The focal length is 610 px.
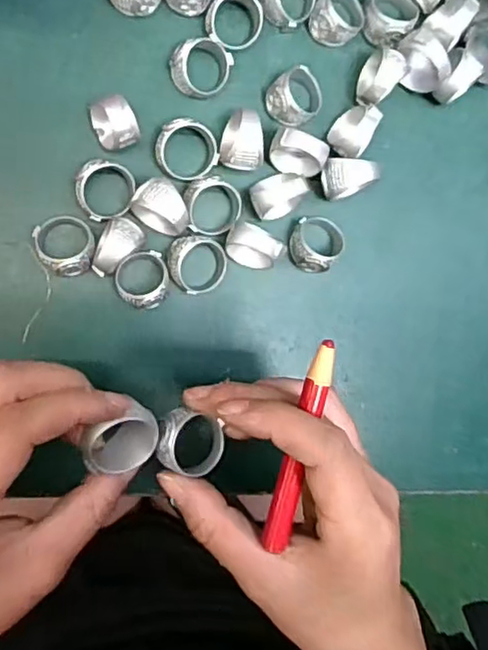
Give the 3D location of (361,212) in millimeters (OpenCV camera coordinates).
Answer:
(57, -55, 302)

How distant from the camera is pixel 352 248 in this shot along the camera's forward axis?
0.302m

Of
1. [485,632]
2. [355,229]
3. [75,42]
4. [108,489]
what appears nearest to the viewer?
[108,489]

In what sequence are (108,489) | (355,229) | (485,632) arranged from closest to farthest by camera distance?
(108,489) < (485,632) < (355,229)

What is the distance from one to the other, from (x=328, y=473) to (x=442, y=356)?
145 millimetres

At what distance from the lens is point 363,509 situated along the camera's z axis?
0.201m

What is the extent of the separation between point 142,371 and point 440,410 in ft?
0.500

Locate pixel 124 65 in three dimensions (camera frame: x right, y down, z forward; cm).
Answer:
(-5.5, -12.0, 27.6)

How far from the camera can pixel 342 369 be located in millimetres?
308

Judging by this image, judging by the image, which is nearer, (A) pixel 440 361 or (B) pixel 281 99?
(B) pixel 281 99

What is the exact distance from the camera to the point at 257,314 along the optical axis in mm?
296

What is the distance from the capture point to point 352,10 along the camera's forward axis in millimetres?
293

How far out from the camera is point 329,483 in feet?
0.644

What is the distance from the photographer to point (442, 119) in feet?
1.002

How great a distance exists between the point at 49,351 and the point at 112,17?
156mm

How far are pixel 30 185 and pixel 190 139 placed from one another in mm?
76

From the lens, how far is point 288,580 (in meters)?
0.215

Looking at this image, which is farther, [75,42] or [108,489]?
[75,42]

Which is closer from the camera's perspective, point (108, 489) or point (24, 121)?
point (108, 489)

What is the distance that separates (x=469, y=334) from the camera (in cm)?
32.0

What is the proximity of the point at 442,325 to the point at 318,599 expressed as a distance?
0.517ft

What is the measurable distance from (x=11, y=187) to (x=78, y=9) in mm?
87

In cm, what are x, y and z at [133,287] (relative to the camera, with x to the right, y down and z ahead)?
(-5.2, -1.8, 28.4)
